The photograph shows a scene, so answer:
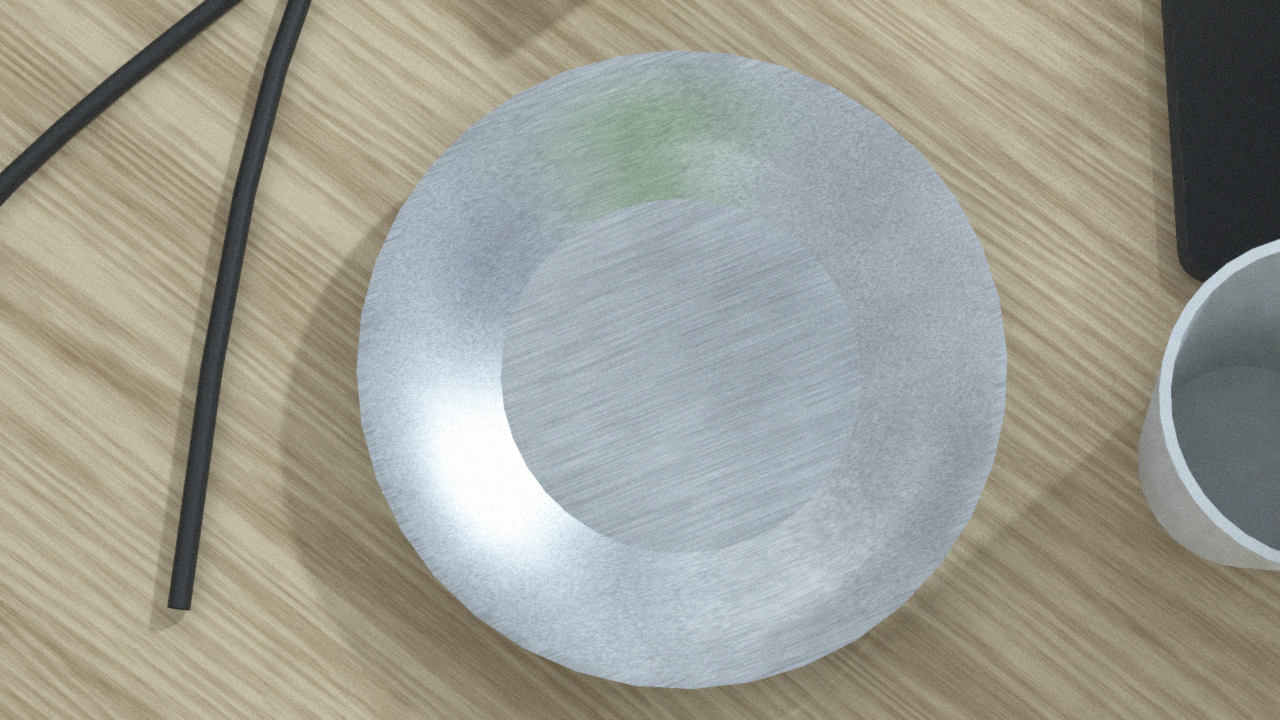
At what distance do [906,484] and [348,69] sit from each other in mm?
210

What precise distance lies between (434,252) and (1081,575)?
0.21 m

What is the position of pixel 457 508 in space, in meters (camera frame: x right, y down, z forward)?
(-0.052, 0.043, 0.731)

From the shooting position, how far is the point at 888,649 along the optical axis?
73.8 centimetres

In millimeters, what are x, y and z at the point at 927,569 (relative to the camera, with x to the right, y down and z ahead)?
(81, 59, 721)

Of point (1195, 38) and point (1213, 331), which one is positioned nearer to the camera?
point (1213, 331)

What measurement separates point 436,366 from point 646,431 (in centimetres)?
6.4

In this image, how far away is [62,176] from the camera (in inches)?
30.17

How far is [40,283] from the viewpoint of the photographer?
2.493 feet

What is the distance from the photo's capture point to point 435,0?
0.78m

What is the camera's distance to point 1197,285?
759 millimetres

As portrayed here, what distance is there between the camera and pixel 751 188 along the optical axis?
29.85 inches

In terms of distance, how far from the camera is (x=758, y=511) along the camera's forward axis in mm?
742

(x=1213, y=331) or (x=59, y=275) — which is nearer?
(x=1213, y=331)

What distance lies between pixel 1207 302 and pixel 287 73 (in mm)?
285

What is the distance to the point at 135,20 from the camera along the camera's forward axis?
30.54 inches

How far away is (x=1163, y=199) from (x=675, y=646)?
20.0cm

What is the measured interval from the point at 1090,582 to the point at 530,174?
20.2 cm

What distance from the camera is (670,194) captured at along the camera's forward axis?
760 mm

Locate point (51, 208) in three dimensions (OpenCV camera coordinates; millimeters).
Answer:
(-176, -45, 764)
